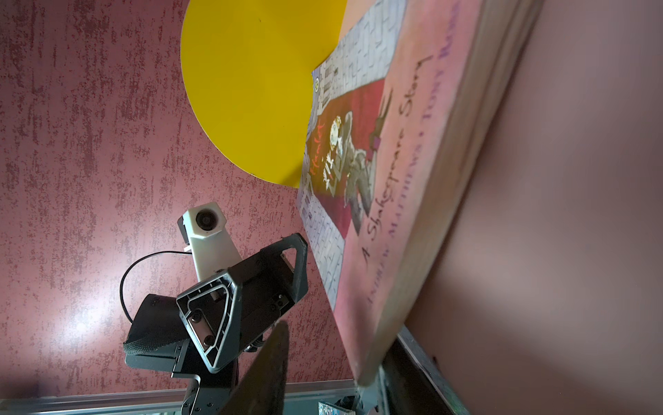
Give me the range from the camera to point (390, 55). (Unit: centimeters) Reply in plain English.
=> 8.4 cm.
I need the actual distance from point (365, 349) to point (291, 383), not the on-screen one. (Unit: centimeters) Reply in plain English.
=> Close to 86.7 cm.
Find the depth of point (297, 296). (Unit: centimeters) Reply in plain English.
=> It's about 24.8 cm away.
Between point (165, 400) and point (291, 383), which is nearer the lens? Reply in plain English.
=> Point (165, 400).
